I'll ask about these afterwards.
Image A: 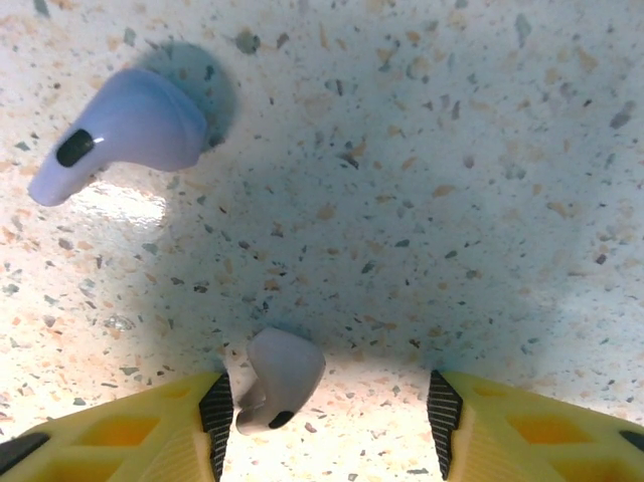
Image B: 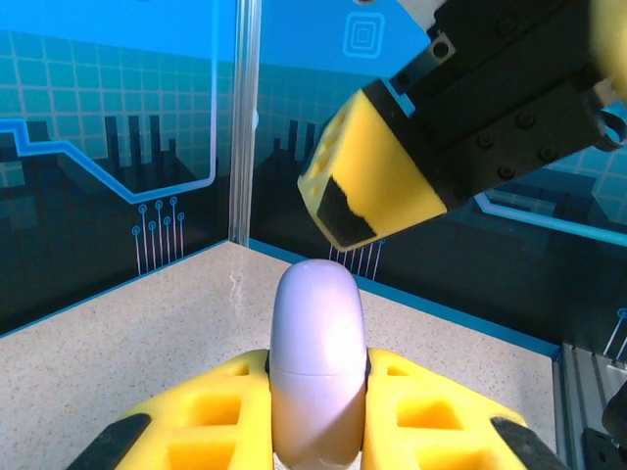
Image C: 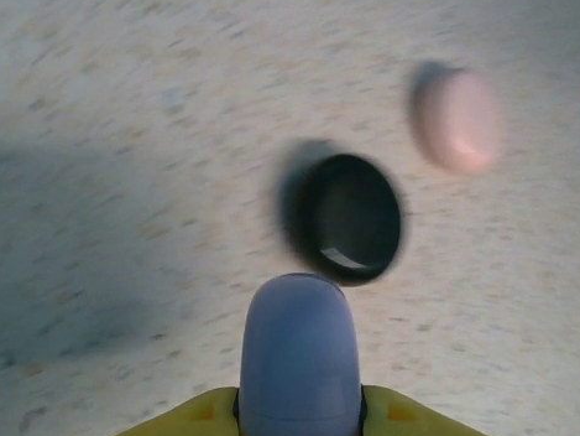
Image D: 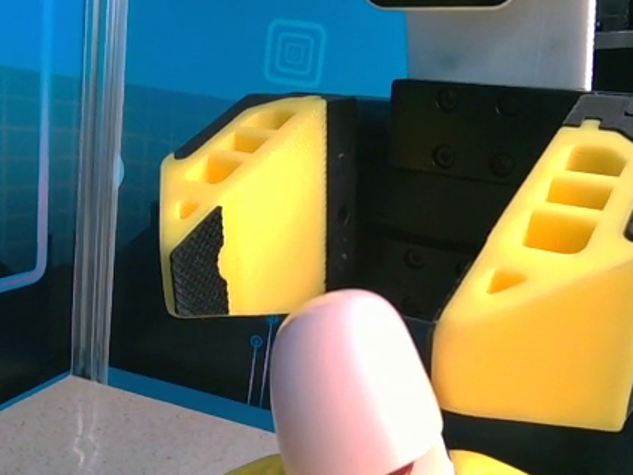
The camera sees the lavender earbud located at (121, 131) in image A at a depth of 0.054 metres.
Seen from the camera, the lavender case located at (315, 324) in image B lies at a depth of 0.073 metres.
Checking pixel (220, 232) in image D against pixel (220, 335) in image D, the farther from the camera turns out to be pixel (220, 335) in image D.
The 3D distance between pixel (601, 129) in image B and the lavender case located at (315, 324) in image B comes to 0.115 metres.
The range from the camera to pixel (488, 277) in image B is 0.709 metres.
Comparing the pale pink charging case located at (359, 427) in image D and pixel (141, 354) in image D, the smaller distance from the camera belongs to the pale pink charging case located at (359, 427) in image D.
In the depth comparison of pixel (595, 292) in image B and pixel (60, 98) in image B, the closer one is pixel (60, 98) in image B.
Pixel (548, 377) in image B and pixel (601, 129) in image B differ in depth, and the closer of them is pixel (601, 129) in image B.
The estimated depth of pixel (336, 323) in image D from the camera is 0.071 metres.
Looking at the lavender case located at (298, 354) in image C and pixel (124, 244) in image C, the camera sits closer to the lavender case located at (298, 354) in image C.
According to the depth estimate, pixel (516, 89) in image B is 0.130 metres from the camera.
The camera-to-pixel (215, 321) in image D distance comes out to 0.826 metres.
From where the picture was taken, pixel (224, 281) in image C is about 0.161 metres away.
